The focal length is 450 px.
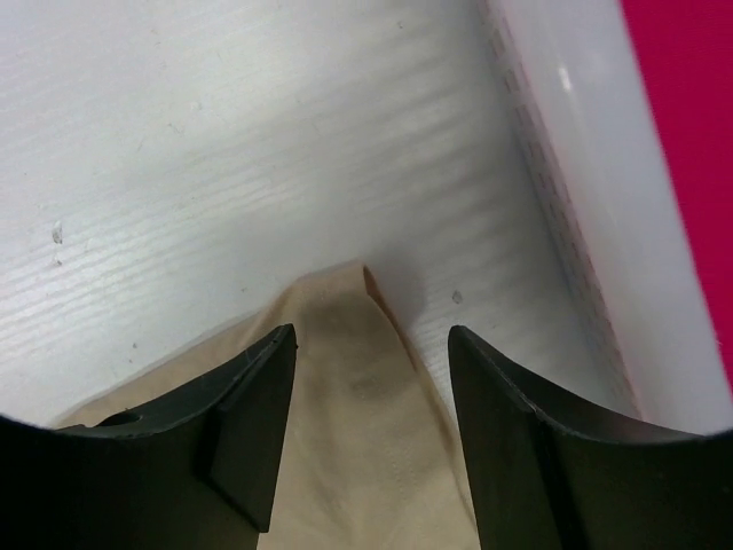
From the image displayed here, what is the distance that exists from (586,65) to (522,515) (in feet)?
0.43

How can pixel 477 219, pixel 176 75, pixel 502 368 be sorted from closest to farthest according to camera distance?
pixel 502 368, pixel 176 75, pixel 477 219

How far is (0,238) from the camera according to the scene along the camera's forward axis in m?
0.15

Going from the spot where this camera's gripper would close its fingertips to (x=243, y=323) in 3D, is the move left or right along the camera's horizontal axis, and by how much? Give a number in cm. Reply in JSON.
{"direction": "left", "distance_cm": 4.8}

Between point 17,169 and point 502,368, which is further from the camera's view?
point 17,169

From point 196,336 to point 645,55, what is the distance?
19.3 centimetres

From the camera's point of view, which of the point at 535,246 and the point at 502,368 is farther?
the point at 535,246

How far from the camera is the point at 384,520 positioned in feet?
0.63

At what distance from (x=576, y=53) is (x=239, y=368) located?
0.14 m

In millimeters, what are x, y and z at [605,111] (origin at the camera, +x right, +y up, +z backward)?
(73, 54, -142)

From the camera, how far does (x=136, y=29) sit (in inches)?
5.57

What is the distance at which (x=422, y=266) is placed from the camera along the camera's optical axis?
170 mm

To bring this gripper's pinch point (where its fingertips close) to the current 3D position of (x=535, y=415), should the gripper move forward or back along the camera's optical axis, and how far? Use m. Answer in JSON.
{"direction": "back", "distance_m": 0.074}

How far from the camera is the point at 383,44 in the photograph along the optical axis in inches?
5.96

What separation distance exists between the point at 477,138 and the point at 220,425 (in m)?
0.13

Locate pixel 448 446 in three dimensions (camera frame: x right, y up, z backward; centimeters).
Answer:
(3.0, -6.9, -18.8)

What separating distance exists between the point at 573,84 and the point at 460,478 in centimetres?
15.8

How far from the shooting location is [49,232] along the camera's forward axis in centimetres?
15.1

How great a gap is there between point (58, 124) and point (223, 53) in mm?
58

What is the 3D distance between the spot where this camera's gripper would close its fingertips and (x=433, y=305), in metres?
0.04

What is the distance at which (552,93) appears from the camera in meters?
0.14

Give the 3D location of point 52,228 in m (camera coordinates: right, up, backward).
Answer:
(-0.110, 0.018, -0.151)

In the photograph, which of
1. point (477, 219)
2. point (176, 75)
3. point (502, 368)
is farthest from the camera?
point (477, 219)

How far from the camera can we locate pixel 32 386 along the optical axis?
162 millimetres

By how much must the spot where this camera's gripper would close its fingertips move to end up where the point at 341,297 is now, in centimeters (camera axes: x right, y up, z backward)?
(-1.1, 1.2, -1.9)

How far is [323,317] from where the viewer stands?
0.555 ft

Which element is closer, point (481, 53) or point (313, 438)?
point (481, 53)
